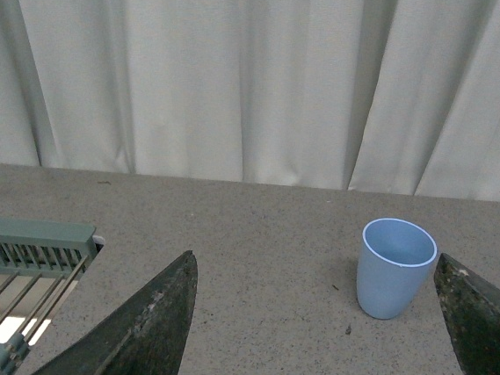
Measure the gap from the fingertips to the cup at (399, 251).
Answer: That's about 35 cm.
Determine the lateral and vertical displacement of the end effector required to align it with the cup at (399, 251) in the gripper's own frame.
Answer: Move the gripper 14 cm to the right and 20 cm down.
